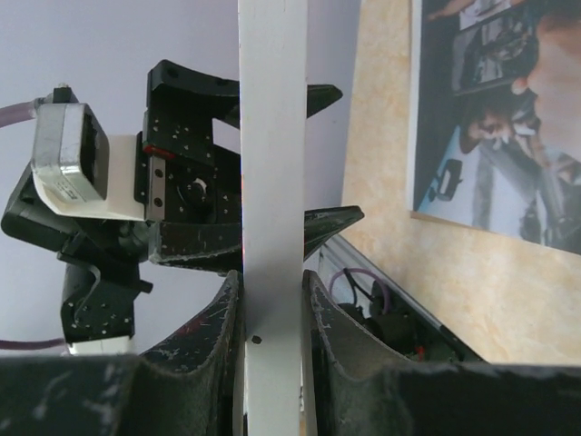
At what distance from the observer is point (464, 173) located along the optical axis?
18.05 inches

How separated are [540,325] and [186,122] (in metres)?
0.39

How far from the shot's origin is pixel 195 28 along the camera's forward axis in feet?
2.00

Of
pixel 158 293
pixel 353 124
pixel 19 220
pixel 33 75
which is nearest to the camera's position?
pixel 19 220

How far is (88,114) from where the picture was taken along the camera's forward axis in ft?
0.67

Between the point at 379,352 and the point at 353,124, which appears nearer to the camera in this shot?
the point at 379,352

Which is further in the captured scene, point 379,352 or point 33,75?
point 33,75

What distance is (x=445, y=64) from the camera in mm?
469

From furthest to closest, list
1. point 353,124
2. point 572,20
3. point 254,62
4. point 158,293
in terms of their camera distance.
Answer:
1. point 158,293
2. point 353,124
3. point 572,20
4. point 254,62

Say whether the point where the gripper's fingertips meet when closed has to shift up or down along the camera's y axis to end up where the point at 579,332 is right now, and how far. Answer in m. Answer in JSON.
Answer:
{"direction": "down", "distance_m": 0.083}

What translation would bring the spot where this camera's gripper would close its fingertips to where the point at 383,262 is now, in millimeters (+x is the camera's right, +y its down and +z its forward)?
(157, 52, 495)

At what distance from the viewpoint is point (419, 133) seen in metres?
0.52

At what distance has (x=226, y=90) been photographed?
0.868ft

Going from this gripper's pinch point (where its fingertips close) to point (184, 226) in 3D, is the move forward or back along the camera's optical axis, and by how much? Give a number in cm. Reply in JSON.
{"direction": "forward", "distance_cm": 7.1}

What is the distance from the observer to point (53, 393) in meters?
0.03

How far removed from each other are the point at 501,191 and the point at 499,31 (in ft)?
0.53

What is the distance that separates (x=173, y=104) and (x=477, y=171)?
0.34 m

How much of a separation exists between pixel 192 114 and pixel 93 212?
0.309 ft

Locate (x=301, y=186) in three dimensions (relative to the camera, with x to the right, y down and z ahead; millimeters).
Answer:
(3, -9, 119)

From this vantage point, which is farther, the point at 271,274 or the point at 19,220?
the point at 19,220

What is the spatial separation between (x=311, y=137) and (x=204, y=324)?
2.239ft

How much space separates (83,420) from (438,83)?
0.53 metres

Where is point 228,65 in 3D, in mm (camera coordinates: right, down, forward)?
(-102, -251, 647)

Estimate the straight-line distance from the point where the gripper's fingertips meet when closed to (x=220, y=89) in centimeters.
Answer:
16.3

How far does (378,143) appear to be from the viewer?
2.027 ft

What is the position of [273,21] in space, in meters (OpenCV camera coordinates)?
(-0.005, -0.054, 0.108)

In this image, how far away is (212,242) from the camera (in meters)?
0.22
